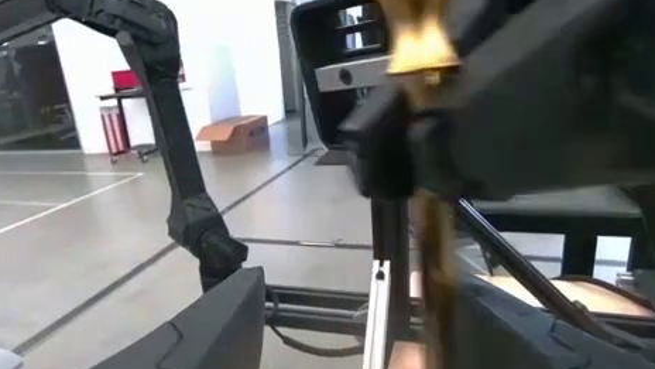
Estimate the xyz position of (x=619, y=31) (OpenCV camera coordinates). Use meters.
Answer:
(0.055, -0.029, 0.089)

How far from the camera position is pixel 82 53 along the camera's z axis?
5395 millimetres

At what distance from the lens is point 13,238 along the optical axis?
3.387m

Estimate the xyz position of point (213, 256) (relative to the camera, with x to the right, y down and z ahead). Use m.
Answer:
(-0.151, 0.096, 0.597)

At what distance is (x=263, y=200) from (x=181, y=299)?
5.217 ft

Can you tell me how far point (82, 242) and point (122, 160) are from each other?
2.664 metres

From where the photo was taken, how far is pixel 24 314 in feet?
7.482

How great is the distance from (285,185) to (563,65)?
4.164 metres

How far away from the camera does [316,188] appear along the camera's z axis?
4.053 meters

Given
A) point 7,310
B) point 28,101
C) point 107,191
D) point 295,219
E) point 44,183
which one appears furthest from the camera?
point 28,101

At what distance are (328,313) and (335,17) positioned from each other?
19.56 inches

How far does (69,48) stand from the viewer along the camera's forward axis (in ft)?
17.573

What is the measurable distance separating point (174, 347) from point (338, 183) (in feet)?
13.577

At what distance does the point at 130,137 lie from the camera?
574.4cm

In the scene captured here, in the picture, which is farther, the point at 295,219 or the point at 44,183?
the point at 44,183

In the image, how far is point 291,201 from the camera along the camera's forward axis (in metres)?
3.755

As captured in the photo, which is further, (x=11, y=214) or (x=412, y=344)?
(x=11, y=214)

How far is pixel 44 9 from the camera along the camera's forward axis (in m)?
0.462

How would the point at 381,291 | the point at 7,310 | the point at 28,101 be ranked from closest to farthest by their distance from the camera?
1. the point at 381,291
2. the point at 7,310
3. the point at 28,101

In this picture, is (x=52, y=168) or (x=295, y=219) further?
(x=52, y=168)

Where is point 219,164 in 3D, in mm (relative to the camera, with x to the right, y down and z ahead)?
(-1225, -220, 5137)

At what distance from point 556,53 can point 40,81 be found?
6.583m

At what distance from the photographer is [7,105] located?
5.439 m
